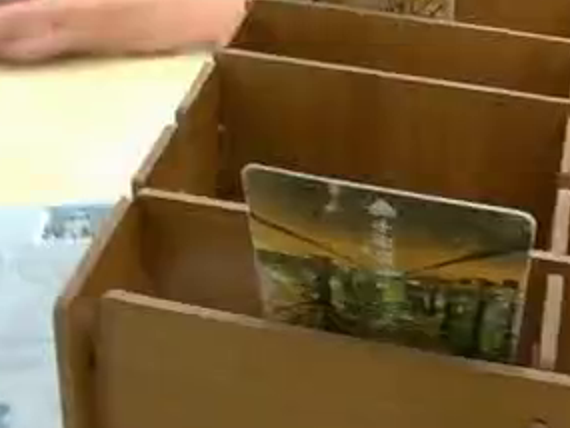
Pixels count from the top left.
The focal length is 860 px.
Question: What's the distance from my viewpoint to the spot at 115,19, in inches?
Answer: 22 inches

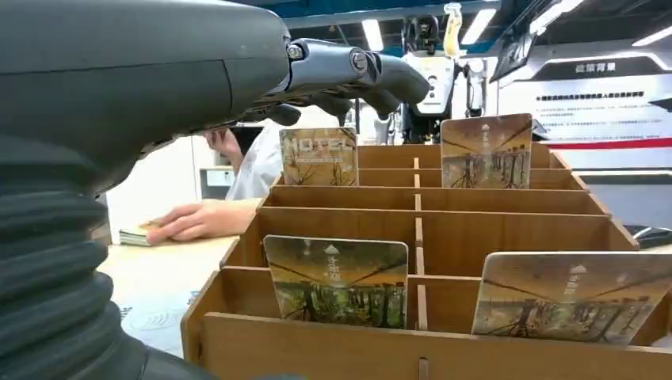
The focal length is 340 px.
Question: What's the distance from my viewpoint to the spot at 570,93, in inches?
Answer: 192 inches

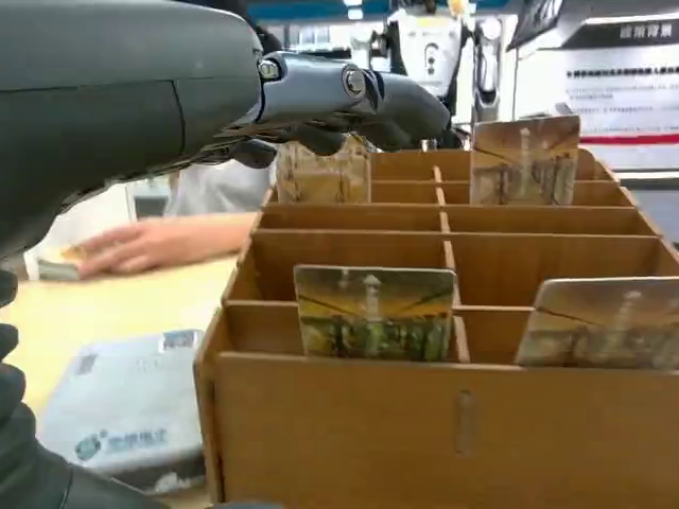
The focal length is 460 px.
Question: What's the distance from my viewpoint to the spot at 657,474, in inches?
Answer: 6 inches

